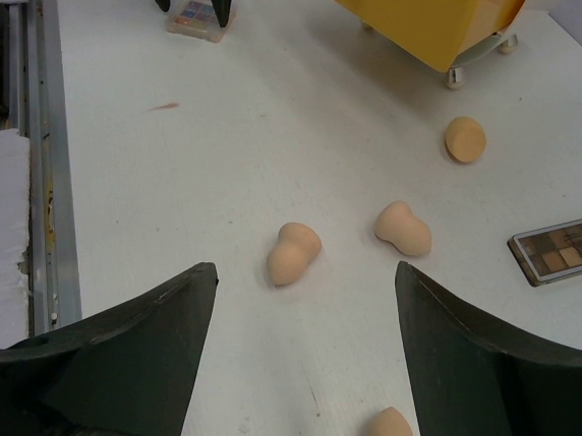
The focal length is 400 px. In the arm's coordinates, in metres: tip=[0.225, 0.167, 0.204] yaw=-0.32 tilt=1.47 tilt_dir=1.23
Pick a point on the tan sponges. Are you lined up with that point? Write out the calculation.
Tan sponges: pixel (294, 254)
Going straight down, the gripper lands at: (283, 384)
Gap right in the picture ≈ 0.002 m
Gap up in the picture ≈ 0.095 m
Picture right, in the arm's axes = (cos(yaw), sin(yaw)) = (cos(-0.32), sin(-0.32)) = (0.949, -0.315)
Picture up, in the arm's axes = (-sin(yaw), cos(yaw)) = (0.315, 0.949)
Move = gap right × picture right + gap up × picture up = 0.002 × (0.949, -0.315) + 0.095 × (0.315, 0.949) = (0.032, 0.090) m
Target = tip + move = (0.225, 0.167) + (0.032, 0.090) = (0.257, 0.257) m
Length of the move = √(0.032² + 0.090²) = 0.096 m
Lined up (within 0.02 m)? 0.096 ≥ 0.02, so no
